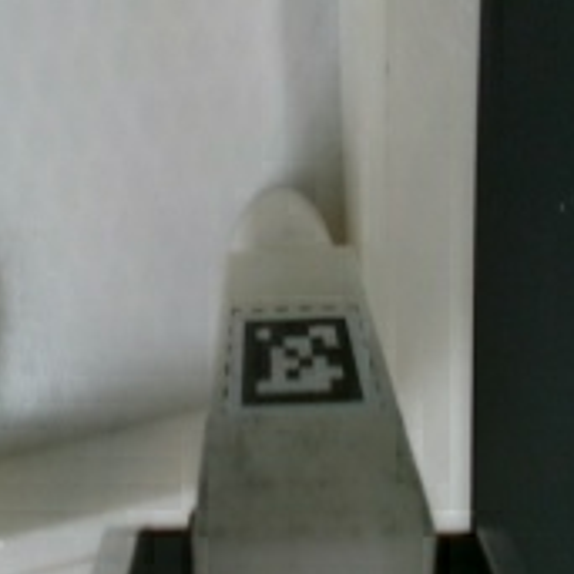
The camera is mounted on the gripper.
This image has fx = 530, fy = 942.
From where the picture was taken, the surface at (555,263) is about 16.7cm away.
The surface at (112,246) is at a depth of 15.2cm.
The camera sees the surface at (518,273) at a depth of 16.6cm.
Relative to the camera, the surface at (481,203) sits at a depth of 16.1cm.
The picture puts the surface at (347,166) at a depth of 14.8cm.
